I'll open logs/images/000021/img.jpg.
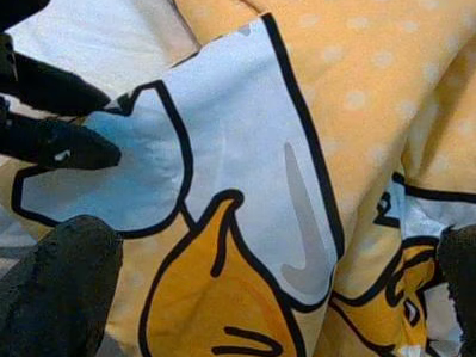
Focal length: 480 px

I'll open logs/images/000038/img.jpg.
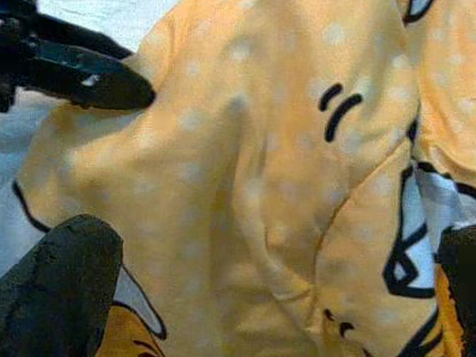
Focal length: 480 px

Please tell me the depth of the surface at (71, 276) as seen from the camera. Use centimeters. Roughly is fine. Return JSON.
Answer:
{"answer_cm": 8}
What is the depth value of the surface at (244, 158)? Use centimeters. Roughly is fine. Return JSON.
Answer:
{"answer_cm": 27}
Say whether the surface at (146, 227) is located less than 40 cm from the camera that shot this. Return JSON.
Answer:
{"answer": true}
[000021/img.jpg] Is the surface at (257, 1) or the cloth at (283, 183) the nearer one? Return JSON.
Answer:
{"answer": "cloth at (283, 183)"}
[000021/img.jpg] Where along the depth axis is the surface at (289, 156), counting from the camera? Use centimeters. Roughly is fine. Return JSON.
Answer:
{"answer_cm": 26}
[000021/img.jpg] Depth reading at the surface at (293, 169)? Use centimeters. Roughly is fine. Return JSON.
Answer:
{"answer_cm": 26}
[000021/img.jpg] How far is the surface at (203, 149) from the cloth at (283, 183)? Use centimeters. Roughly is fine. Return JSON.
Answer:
{"answer_cm": 5}
